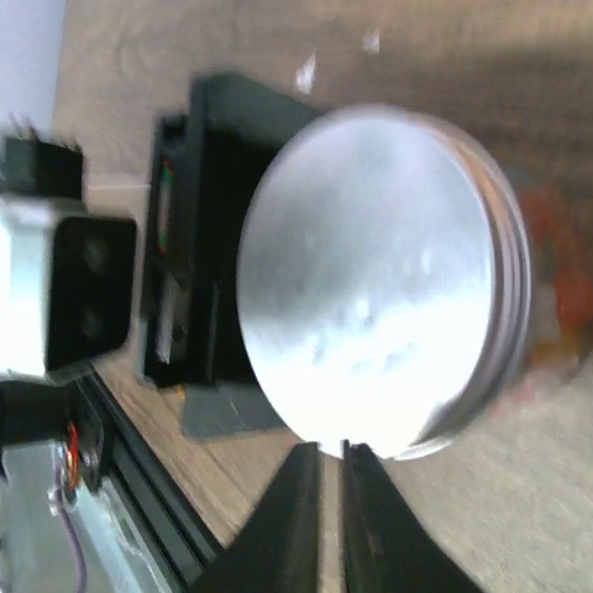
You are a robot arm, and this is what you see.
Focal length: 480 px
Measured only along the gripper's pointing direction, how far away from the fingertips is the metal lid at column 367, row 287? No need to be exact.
0.03 m
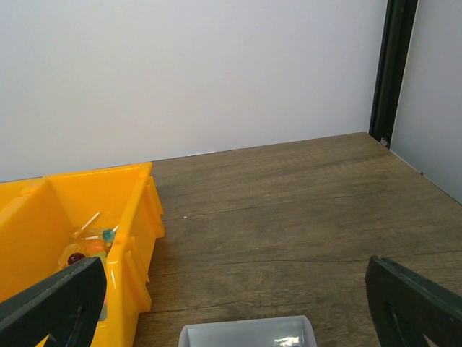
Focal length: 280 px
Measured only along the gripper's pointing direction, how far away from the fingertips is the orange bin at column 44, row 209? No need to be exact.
0.17 m
